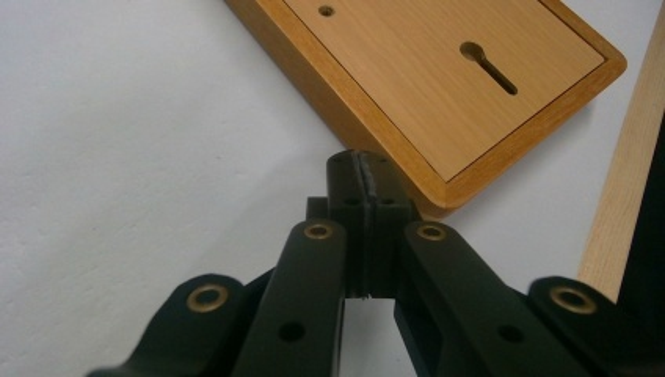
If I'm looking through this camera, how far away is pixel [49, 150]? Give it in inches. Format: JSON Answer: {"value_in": 4.3}
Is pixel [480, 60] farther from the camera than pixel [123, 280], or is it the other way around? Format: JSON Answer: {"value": "pixel [480, 60]"}
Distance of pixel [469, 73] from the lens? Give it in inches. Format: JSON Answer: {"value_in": 5.1}
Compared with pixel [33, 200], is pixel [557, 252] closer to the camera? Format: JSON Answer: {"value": false}
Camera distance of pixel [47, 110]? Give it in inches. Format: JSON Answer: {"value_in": 4.6}
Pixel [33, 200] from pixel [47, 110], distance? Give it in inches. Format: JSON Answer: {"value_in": 1.3}
